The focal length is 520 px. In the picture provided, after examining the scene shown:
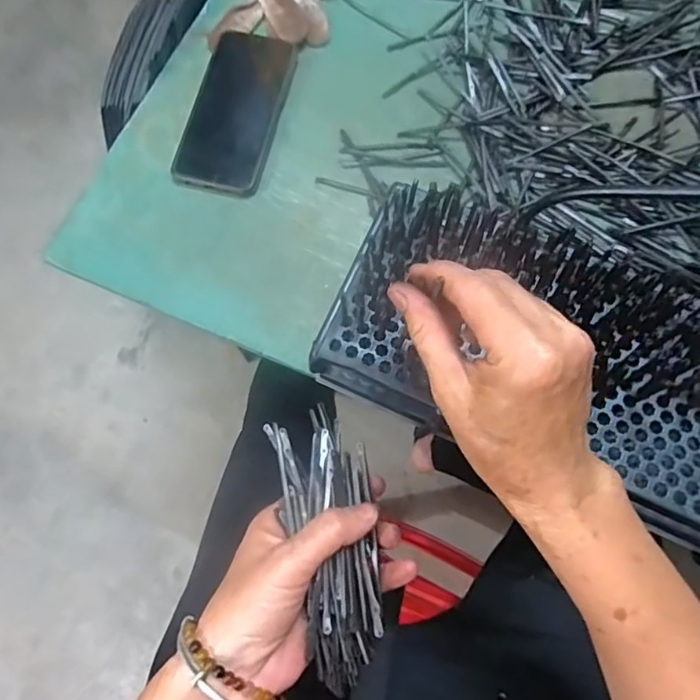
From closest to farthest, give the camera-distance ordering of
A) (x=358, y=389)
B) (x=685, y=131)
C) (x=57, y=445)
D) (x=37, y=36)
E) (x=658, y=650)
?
(x=658, y=650) → (x=358, y=389) → (x=685, y=131) → (x=57, y=445) → (x=37, y=36)

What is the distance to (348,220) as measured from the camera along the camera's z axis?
1.473ft

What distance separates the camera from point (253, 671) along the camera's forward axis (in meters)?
0.258

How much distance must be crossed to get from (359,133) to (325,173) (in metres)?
0.051

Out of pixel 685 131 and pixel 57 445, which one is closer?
pixel 685 131

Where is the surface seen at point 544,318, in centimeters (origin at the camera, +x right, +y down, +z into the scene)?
(8.2, -1.3, 22.0)

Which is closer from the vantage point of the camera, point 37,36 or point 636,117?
point 636,117

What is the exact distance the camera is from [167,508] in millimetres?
957

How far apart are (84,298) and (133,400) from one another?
0.231 meters

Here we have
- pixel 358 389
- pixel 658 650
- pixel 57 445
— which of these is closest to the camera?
pixel 658 650

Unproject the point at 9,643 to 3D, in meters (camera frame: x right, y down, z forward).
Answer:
(-0.592, 0.510, 0.904)

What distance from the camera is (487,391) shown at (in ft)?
0.731

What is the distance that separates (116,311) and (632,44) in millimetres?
943

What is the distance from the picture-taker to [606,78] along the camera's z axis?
0.490 metres

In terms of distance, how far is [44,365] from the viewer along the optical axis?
100.6 cm

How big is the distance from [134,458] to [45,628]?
30.9cm

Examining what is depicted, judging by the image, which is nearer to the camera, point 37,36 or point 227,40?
point 227,40

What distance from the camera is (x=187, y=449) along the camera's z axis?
975 millimetres

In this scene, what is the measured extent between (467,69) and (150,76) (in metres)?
0.298

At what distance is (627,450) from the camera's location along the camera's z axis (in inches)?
12.29

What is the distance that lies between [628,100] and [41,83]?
125.5cm

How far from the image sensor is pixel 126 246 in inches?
17.43

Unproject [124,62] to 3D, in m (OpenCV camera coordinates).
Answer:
(-0.216, -0.276, 0.500)
